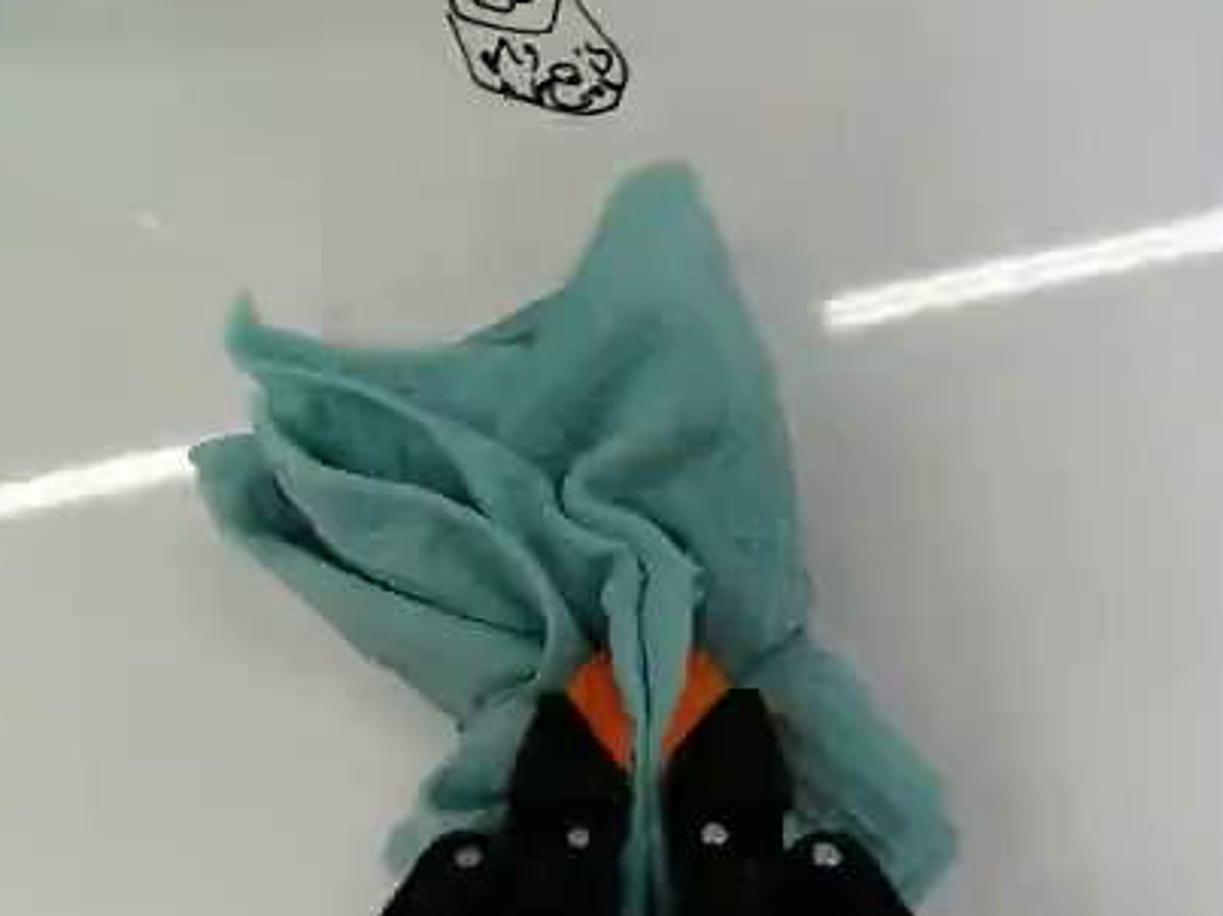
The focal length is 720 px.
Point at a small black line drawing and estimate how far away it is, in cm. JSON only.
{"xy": [538, 43], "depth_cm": 25.0}
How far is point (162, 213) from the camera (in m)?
0.250
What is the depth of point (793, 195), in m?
0.235
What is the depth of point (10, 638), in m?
0.230
